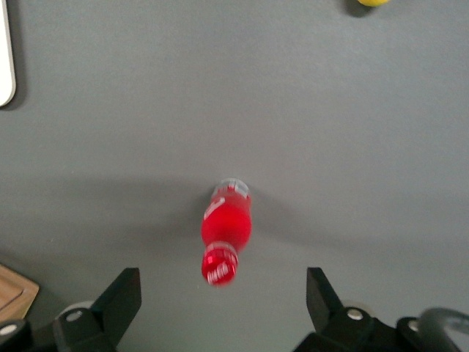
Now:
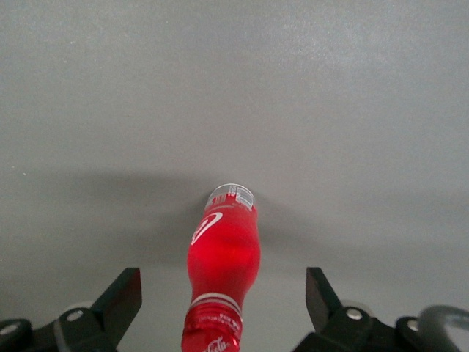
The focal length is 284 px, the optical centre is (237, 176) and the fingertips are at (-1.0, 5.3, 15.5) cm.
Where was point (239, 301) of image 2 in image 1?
[236, 250]
